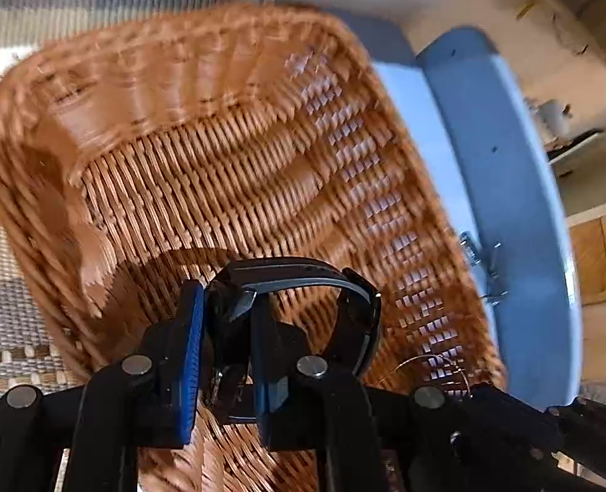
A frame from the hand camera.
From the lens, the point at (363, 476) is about 5.5 centimeters away.
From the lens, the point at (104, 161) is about 16.6 centimeters away.
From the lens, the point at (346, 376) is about 8.1 centimeters away.
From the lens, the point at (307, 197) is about 22.0 centimeters away.
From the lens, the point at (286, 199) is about 21.3 centimeters away.
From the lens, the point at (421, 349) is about 23.1 centimeters away.
